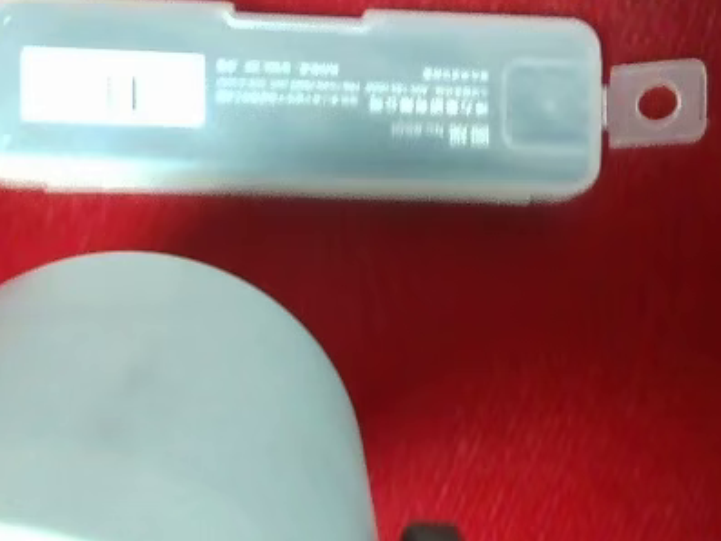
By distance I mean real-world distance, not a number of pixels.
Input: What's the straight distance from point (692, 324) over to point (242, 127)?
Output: Just about 10.5cm.
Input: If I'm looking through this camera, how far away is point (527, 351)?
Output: It's roughly 23.5cm from the lens.
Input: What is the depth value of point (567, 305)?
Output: About 23.7cm.
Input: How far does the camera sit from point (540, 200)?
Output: The camera is 23.7cm from point (540, 200).
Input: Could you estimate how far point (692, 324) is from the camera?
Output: About 24.0cm from the camera.
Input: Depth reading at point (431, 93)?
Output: The depth is 22.2cm.
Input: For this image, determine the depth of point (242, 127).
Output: 21.4cm.
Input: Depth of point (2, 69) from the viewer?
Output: That's 20.8cm.
